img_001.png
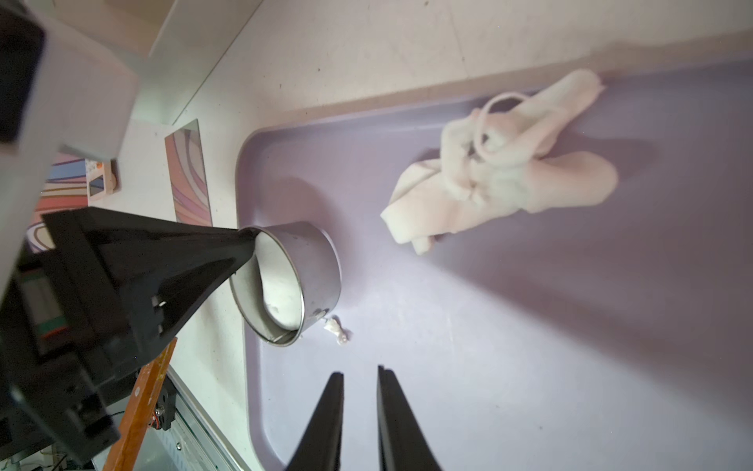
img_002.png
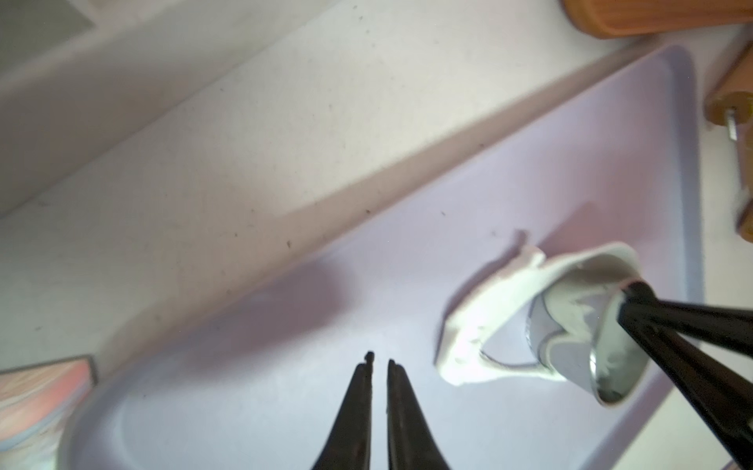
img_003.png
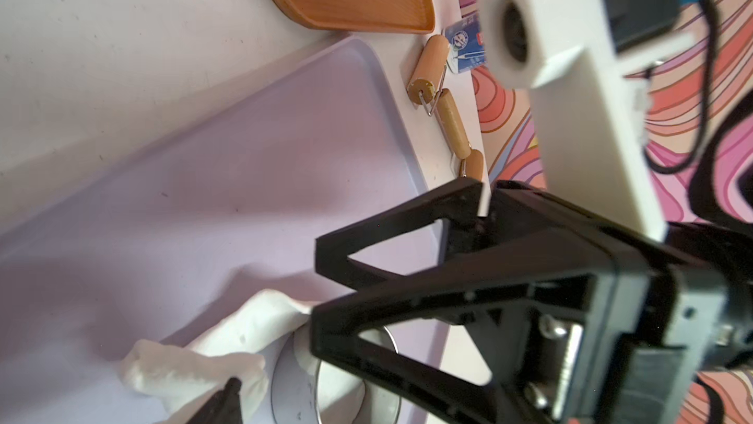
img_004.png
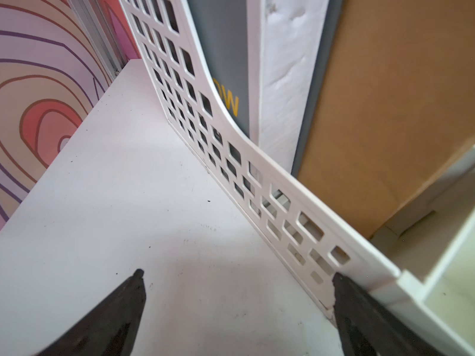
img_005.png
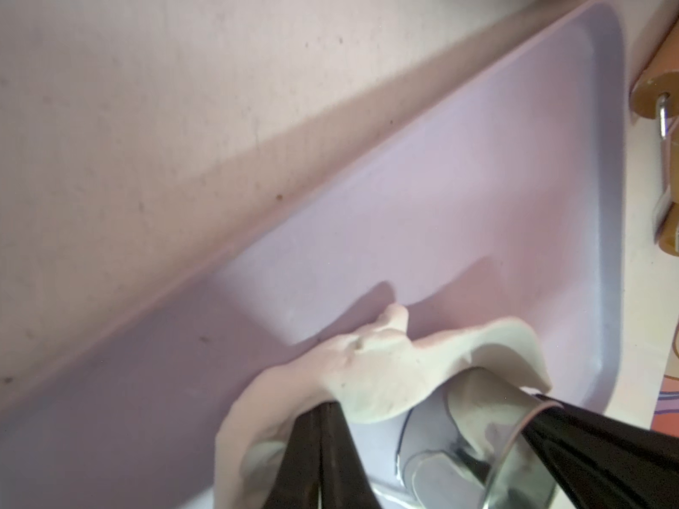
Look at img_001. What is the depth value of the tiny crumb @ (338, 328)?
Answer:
Approx. 18 centimeters
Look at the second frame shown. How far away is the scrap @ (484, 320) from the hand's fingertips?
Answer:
Approx. 8 centimeters
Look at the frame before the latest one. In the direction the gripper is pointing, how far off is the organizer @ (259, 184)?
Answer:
Approx. 4 centimeters
